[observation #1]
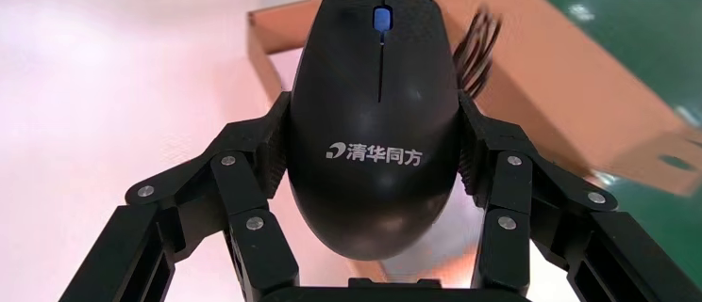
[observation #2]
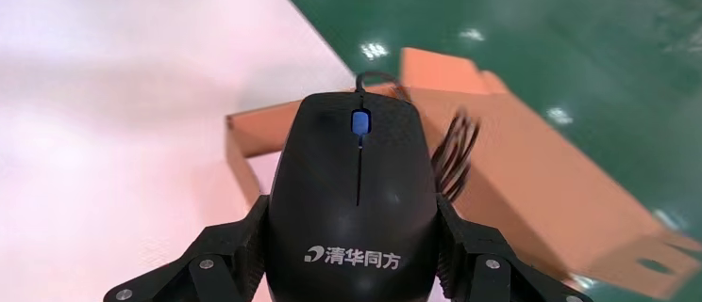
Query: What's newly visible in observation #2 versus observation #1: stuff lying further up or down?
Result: Up
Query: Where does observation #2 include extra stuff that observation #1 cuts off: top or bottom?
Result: Top
